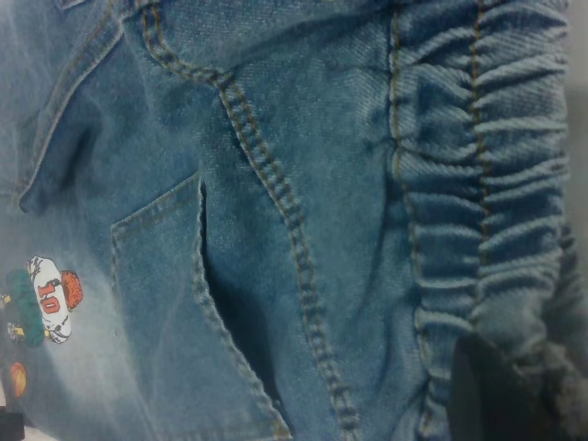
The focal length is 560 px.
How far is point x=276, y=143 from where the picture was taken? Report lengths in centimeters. That's 17.8 centimeters.
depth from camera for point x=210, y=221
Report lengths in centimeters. Approximately 20.1 centimeters.
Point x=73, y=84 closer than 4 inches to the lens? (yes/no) no
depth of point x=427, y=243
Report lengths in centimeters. Around 13.5 centimeters.
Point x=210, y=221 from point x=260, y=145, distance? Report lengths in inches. Straight line: 1.4 inches.
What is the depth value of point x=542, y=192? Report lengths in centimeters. Roughly 12.0 centimeters.
